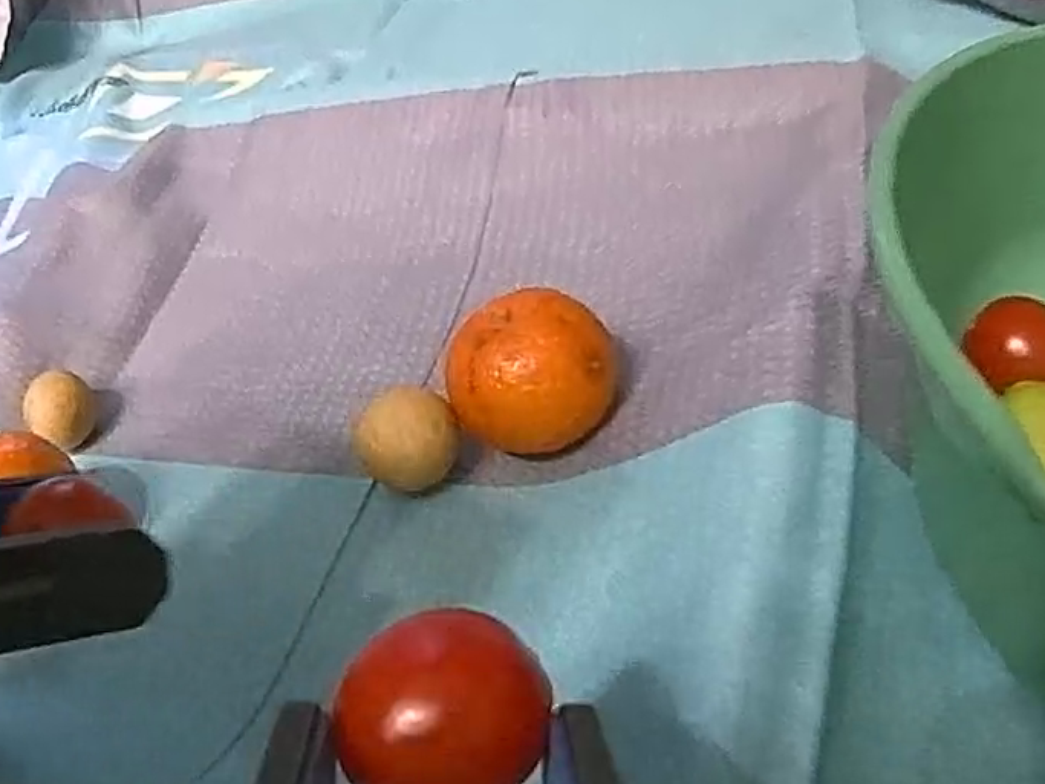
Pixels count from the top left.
(1) A tray lid slides in from the camera's right side. Which is hidden first: the tan round fruit located at (55, 405) or the small yellow fruit located at (404, 440)?
A) the small yellow fruit B) the tan round fruit
Solution: A
(2) Imagine showing someone this image flipped left-to-right; which object would they see farther left, the small yellow fruit located at (404, 440) or the tan round fruit located at (55, 405)?
A) the tan round fruit B) the small yellow fruit
Solution: B
